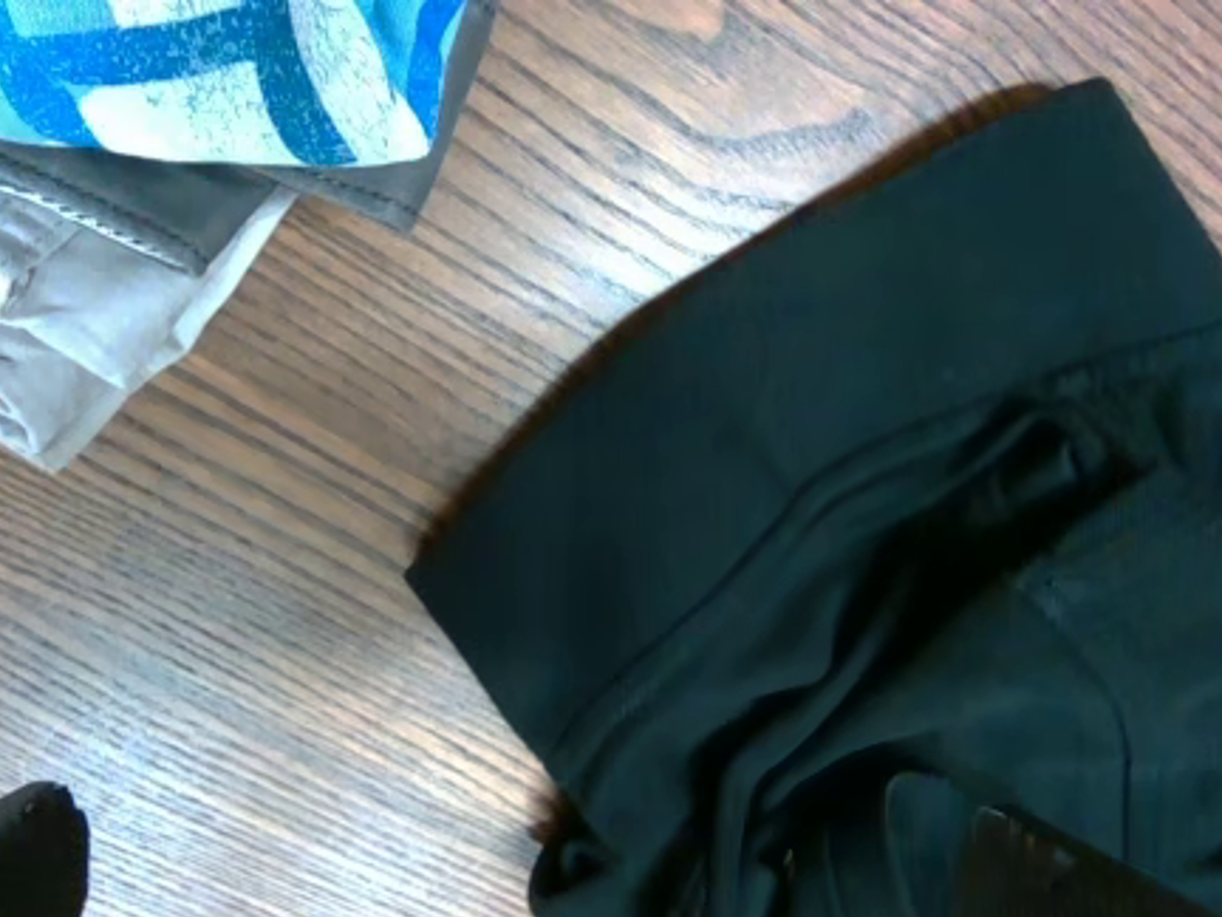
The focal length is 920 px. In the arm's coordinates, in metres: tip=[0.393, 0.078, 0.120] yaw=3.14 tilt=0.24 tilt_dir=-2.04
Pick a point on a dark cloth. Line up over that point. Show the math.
Dark cloth: at (923, 533)
Where the gripper would land: (466, 536)
Gap right in the image ≈ 0.105 m
Gap up in the image ≈ 0.001 m
Image right, in the arm's axes = (cos(yaw), sin(yaw)) = (cos(3.14), sin(3.14)) = (-1.000, 0.002)
Image up, in the arm's axes = (-sin(yaw), cos(yaw)) = (-0.002, -1.000)
Move = gap right * image right + gap up * image up = 0.105 * (-1.000, 0.002) + 0.001 * (-0.002, -1.000) = (-0.105, -0.001) m
New position = tip + move = (0.393, 0.078) + (-0.105, -0.001) = (0.288, 0.077) m
Distance to move = sqrt((-0.105)^2 + (-0.001)^2) = 0.105 m
Lined up already (within 0.02 m)? 0.105 >= 0.02, so no
